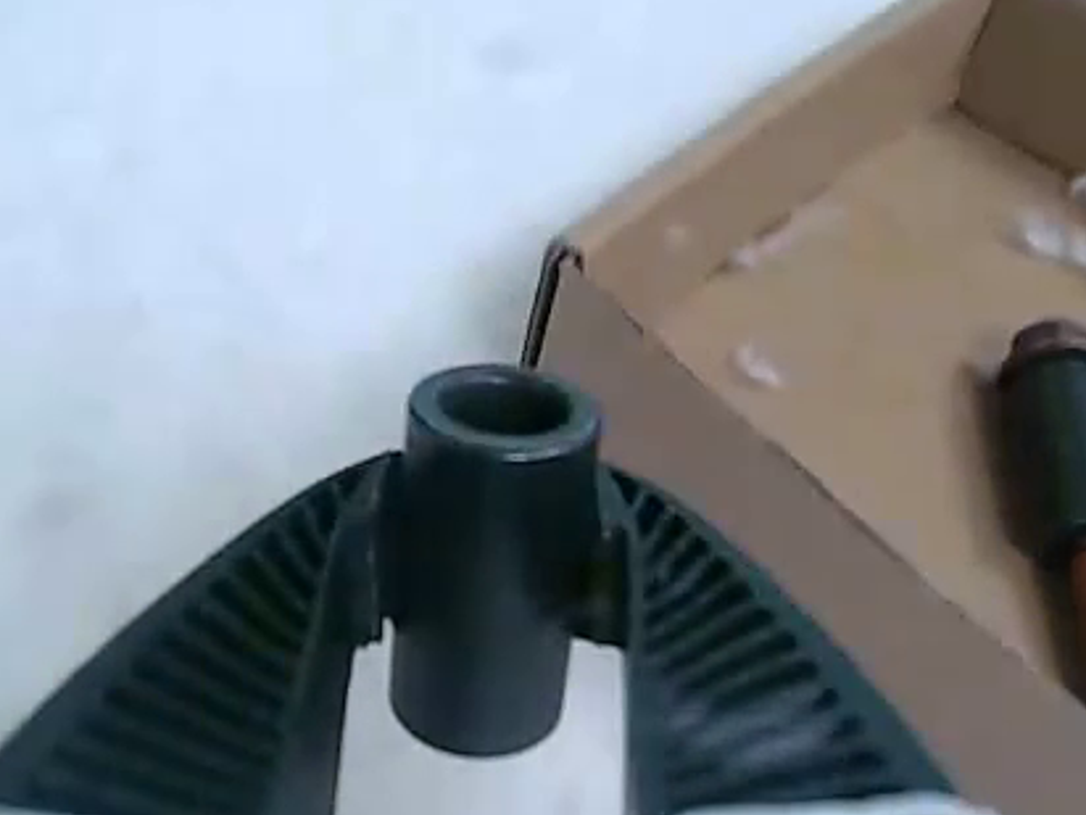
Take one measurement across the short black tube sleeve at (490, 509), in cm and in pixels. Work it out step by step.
Real span ≈ 4.3 cm
Endpoints: (475, 365), (517, 753)
Span in the image = √((517 - 475)² + (753 - 365)²) = 390 px
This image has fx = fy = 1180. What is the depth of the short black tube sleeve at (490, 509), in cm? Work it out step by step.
Depth = focal length · real span / span in the image = 1180 · 4.3 / 390 = 13.0 cm
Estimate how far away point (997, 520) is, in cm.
21.6
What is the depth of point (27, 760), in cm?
8.4
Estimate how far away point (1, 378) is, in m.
0.21
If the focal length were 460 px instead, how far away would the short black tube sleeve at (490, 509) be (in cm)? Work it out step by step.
Depth = focal length · real span / span in the image = 460 · 4.3 / 390 = 5.1 cm
